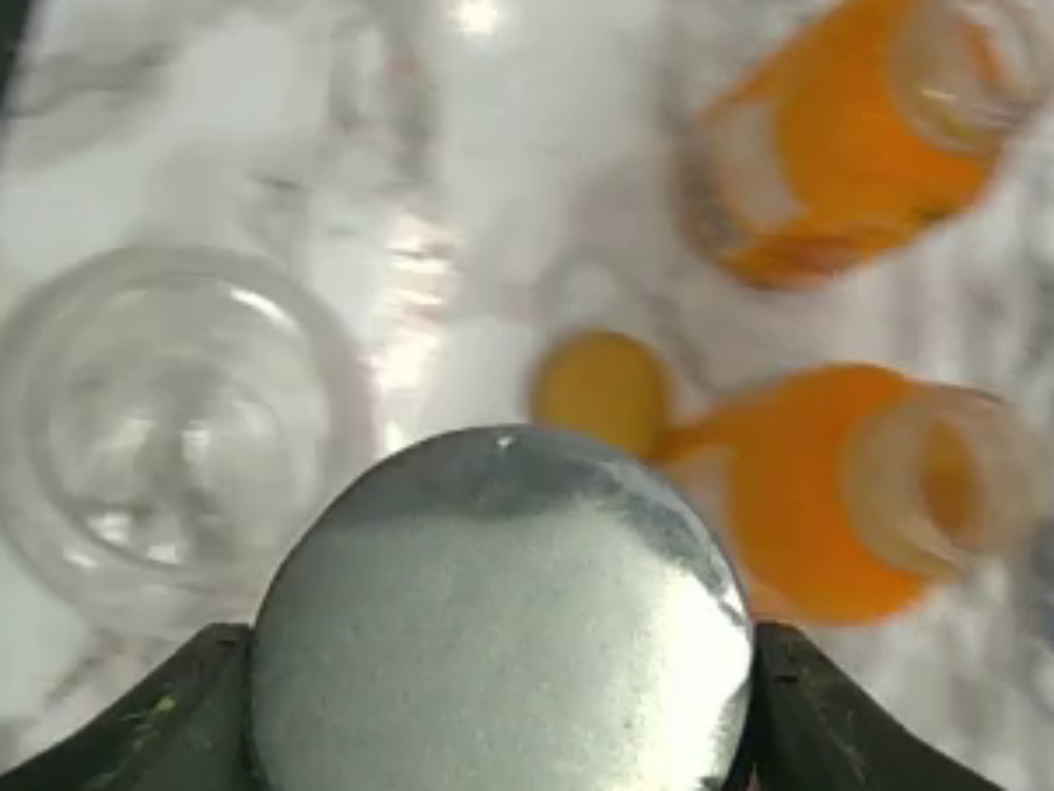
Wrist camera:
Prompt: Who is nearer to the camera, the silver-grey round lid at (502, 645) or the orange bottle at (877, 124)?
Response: silver-grey round lid

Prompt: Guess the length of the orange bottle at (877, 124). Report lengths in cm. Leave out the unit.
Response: 11.5

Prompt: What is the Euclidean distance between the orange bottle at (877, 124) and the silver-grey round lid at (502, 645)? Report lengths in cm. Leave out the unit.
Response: 22.3

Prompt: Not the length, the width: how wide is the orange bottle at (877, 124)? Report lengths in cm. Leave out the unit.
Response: 5.7

